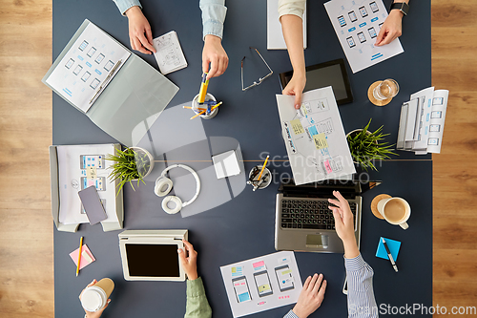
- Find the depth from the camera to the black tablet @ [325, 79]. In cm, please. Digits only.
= 107.5
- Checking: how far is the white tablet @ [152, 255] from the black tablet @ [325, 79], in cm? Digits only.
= 91.8
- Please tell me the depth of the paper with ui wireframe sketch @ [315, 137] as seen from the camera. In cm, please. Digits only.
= 101.7
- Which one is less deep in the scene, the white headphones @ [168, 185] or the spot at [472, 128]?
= white headphones @ [168, 185]
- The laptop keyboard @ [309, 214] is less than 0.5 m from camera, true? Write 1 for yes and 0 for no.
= 0
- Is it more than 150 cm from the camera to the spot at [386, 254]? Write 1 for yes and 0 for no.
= 0
